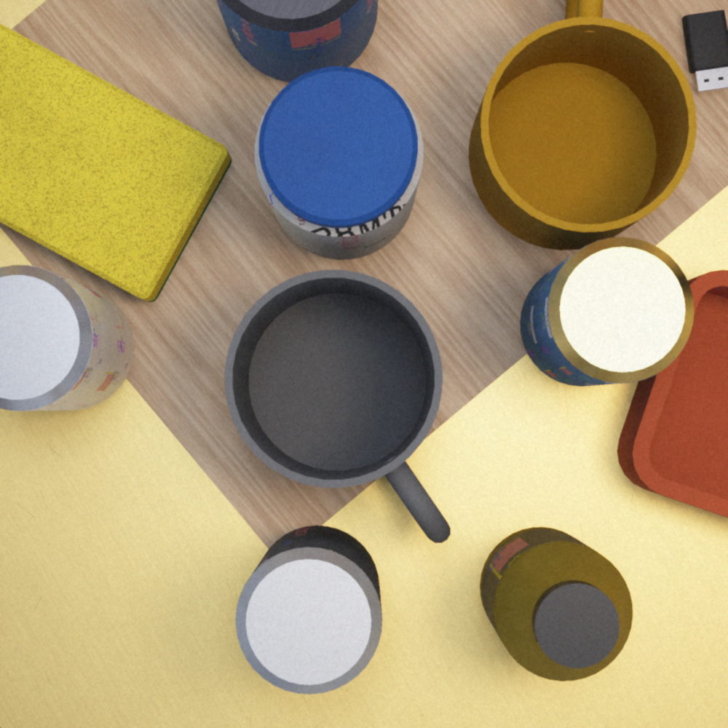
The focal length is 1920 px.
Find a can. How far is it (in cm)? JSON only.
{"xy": [311, 611], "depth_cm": 68.9}
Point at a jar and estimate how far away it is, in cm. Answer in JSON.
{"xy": [339, 161], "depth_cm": 68.7}
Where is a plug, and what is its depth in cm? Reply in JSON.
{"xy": [707, 49], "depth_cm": 81.8}
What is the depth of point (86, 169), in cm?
79.6
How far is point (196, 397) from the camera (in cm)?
82.4
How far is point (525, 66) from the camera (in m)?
0.805
